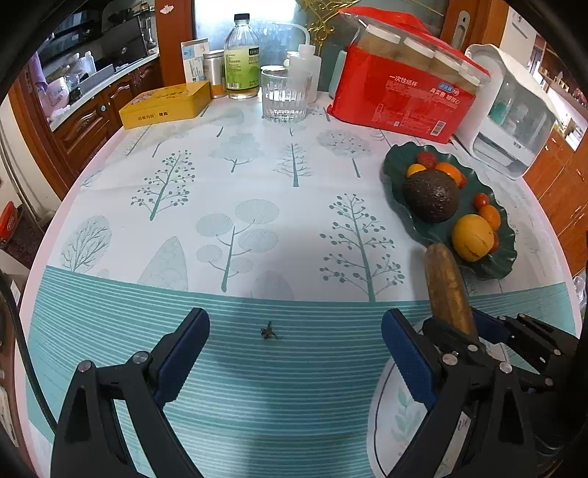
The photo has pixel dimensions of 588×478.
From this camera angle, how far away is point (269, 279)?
190 millimetres

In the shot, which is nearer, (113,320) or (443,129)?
(113,320)

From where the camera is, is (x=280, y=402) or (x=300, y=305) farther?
(x=300, y=305)

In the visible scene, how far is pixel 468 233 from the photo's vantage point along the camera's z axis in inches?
7.35

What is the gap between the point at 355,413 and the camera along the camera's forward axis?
0.135 meters

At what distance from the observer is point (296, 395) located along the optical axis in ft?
0.465

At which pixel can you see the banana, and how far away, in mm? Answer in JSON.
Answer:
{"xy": [448, 286], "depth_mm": 134}

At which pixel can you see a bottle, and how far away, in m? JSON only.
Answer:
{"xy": [241, 59], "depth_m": 0.308}

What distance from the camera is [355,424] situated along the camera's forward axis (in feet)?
0.425

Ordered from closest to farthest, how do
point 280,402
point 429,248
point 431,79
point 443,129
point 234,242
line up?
point 280,402, point 429,248, point 234,242, point 431,79, point 443,129

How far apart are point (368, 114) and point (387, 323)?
364mm

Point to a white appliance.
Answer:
[511,110]

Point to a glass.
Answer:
(283, 93)

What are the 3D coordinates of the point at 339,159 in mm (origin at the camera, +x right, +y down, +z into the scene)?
(64, -123, 287)

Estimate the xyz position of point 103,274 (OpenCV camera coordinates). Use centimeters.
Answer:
(-19.6, 2.6, 17.2)

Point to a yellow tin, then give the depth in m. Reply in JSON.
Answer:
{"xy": [165, 104], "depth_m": 0.305}

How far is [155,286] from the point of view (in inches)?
6.87

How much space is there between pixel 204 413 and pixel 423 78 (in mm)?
504

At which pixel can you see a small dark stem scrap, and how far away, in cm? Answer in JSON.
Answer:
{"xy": [269, 332], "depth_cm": 16.6}

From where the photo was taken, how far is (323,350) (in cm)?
16.2

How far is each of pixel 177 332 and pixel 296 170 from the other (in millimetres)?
231

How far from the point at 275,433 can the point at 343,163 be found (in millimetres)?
306

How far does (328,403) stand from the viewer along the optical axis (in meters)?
0.139
